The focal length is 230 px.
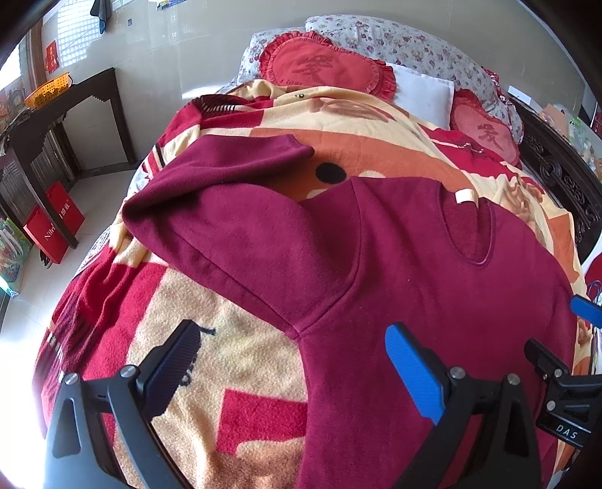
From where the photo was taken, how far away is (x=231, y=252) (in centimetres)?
17.6

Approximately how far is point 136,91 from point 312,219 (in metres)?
1.58

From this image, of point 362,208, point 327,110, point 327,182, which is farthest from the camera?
point 327,110

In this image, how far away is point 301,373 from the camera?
0.519ft

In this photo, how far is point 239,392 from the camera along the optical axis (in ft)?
0.47

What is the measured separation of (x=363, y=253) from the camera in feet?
0.63

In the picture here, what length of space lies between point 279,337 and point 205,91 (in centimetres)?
135.9

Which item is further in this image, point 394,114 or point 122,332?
point 394,114

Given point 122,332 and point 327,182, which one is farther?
point 327,182

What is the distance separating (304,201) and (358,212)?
2.21 inches

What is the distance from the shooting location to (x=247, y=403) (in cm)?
14.0

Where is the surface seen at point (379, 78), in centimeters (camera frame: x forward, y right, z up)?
(51.4, 27.5, 55.2)

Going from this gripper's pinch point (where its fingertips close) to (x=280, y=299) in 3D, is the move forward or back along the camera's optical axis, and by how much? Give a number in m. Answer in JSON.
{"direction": "forward", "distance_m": 0.036}

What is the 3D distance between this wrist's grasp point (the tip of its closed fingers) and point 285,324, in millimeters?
39

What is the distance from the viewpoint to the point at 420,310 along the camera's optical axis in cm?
17.6

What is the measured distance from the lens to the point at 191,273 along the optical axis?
6.60 inches

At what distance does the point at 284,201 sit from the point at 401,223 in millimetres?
131

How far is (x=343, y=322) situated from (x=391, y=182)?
6.81 inches

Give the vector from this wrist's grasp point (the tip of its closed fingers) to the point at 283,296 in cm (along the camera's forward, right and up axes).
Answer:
(3.6, -0.5, 0.6)

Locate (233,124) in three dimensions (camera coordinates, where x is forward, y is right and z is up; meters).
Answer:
(0.309, -0.090, 0.207)

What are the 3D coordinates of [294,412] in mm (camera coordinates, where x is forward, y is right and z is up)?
(140, 2, -112)

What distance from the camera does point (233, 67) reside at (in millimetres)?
862

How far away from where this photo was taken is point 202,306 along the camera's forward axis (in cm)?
17.3

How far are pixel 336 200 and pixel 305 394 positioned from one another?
0.603 ft

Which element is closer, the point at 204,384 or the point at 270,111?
the point at 204,384

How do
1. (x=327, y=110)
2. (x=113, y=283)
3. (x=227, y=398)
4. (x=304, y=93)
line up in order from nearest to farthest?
(x=227, y=398) → (x=113, y=283) → (x=327, y=110) → (x=304, y=93)

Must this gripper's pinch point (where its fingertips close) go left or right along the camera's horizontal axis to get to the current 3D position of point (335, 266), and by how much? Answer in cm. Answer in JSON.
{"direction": "right", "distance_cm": 3.4}
